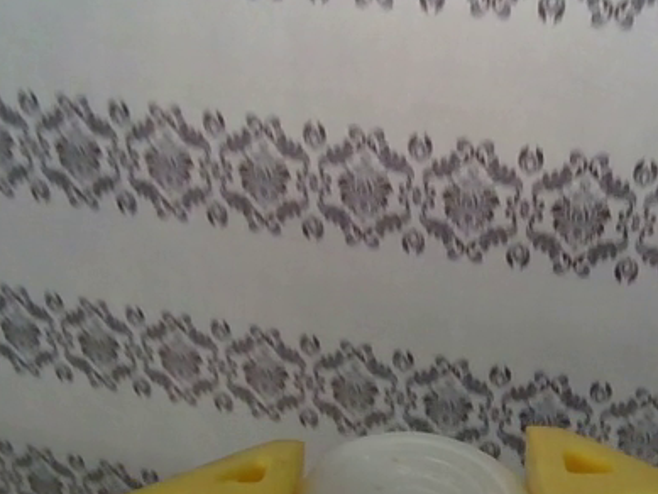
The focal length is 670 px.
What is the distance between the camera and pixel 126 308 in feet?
1.50

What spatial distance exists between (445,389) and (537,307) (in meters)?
0.08

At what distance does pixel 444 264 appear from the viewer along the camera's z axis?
0.38m

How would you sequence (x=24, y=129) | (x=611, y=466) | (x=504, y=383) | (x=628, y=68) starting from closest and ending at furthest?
(x=611, y=466)
(x=628, y=68)
(x=504, y=383)
(x=24, y=129)

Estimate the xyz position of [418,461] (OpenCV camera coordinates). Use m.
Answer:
(0.011, 0.027, 0.085)

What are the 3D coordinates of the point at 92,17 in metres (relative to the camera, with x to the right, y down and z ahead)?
(-0.133, -0.130, 0.386)

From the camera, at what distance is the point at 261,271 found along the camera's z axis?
416 mm

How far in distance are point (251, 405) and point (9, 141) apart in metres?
0.23

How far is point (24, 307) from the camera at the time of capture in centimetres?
48.1

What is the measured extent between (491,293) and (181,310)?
0.20 m

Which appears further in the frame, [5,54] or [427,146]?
[5,54]

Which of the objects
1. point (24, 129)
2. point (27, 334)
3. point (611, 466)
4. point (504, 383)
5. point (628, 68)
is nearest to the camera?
point (611, 466)

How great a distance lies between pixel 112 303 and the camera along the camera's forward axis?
0.46 meters

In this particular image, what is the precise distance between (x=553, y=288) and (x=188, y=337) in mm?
236

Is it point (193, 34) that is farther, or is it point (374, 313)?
point (374, 313)

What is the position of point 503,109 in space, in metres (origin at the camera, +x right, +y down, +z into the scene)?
(0.091, -0.072, 0.337)

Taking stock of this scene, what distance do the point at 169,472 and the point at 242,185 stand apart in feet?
0.77

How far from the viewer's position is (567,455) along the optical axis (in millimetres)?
82

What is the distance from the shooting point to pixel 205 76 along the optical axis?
1.245 ft

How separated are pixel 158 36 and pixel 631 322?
310mm

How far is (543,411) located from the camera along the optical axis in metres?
0.40

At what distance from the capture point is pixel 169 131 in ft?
1.31
